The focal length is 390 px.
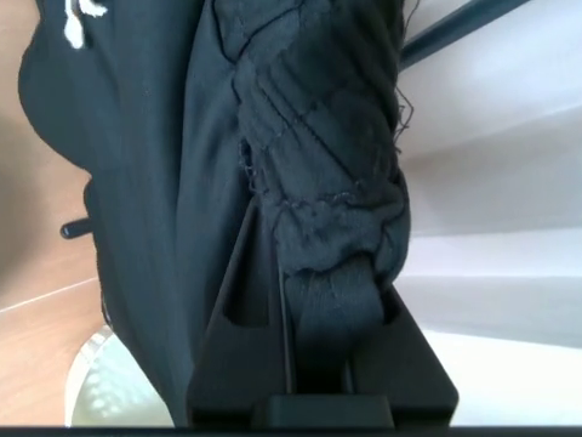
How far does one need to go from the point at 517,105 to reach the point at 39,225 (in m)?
1.01

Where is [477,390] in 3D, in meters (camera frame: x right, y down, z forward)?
(0.295, 0.273, 0.638)

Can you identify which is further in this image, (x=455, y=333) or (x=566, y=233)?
(x=455, y=333)

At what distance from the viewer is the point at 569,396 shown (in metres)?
0.52

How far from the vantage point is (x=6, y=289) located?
2.849 feet

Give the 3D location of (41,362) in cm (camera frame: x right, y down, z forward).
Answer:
(-59.6, 34.4, 89.2)

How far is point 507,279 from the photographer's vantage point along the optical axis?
21.64 inches

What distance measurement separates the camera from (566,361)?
20.05 inches

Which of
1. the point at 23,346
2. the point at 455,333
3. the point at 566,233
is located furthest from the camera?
the point at 23,346

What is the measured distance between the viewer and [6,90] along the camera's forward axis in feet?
3.05

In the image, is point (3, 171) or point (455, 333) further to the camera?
point (3, 171)

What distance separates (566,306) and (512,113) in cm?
24.4

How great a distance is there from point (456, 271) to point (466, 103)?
0.814ft

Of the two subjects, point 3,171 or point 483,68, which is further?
point 3,171

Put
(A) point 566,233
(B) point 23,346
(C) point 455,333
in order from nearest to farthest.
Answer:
(A) point 566,233 < (C) point 455,333 < (B) point 23,346

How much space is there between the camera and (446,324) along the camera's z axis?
2.146 feet

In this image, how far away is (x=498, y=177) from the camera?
52.4 centimetres

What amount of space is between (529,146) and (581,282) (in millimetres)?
169

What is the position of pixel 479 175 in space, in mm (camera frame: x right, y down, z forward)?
(254, -58, 545)

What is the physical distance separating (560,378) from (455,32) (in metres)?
0.46

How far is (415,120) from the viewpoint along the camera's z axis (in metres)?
0.60

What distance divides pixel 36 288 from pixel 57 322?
0.10m

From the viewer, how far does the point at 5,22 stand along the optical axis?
0.95m
